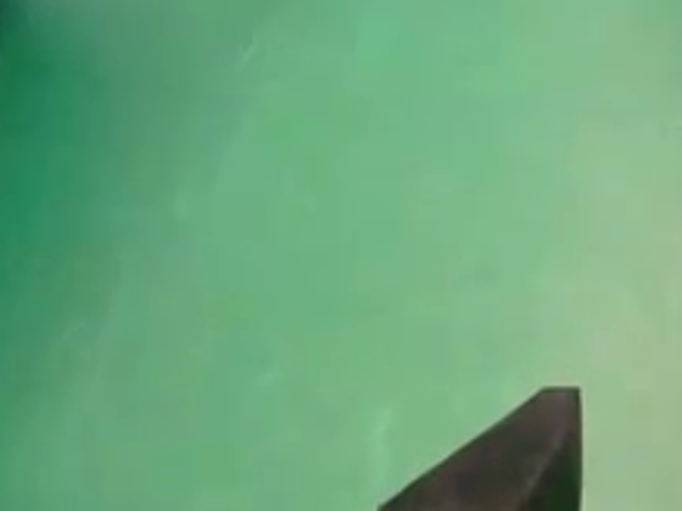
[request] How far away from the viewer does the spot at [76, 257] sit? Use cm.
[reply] Approximately 36.8 centimetres
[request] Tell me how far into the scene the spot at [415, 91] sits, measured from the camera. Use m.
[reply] Approximately 0.344 metres
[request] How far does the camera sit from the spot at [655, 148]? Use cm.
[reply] Approximately 29.0 centimetres
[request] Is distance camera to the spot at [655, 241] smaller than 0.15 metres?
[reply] No
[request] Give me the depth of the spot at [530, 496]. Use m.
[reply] Approximately 0.081 metres
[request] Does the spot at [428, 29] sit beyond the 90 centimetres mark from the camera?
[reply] No
